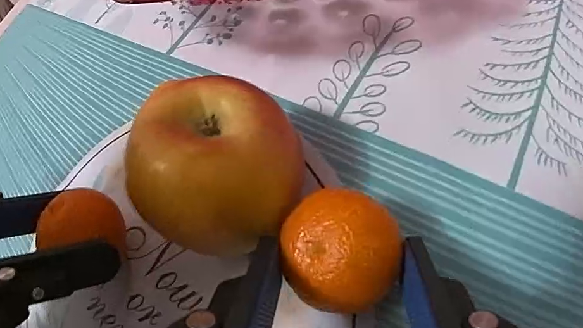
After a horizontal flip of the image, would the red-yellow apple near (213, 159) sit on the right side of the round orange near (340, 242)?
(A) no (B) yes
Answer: B
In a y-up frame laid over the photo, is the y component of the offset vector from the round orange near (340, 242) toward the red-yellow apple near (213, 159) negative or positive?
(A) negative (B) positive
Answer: B
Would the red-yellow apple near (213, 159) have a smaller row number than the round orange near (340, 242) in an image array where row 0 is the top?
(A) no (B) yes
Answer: B
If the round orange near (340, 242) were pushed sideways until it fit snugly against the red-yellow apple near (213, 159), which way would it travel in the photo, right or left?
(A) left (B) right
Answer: A
